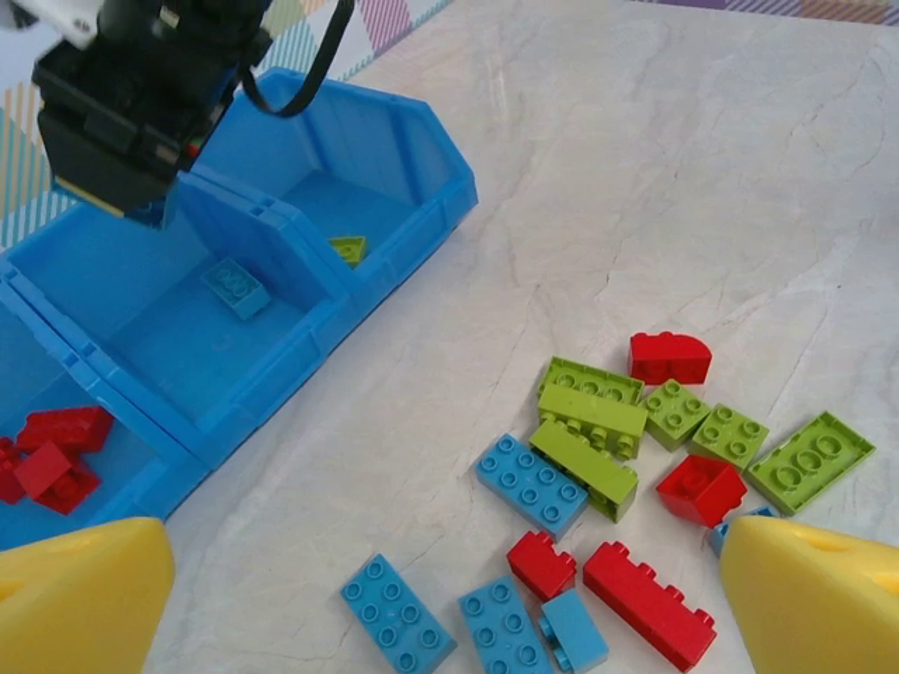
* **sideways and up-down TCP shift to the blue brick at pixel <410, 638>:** Left 2 cm, down 20 cm
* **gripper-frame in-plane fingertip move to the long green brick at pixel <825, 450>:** Right 22 cm, down 12 cm
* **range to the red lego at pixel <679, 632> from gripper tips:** 22 cm
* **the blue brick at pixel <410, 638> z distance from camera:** 29 cm
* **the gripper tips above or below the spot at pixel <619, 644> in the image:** Above
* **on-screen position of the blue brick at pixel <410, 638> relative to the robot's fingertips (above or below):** Below
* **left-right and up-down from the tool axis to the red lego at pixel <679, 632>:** Right 11 cm, down 16 cm
